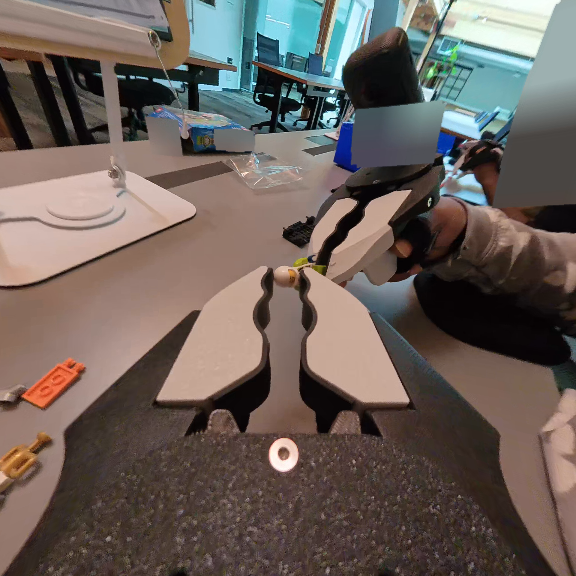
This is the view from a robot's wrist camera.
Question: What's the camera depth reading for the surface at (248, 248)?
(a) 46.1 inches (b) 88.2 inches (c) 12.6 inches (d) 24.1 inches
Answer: (c) 12.6 inches

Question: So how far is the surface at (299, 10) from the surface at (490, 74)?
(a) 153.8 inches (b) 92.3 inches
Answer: (a) 153.8 inches

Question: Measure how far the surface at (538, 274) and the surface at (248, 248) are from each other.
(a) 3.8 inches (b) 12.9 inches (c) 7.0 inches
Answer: (b) 12.9 inches

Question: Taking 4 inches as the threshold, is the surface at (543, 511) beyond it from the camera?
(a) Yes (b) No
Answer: (a) Yes

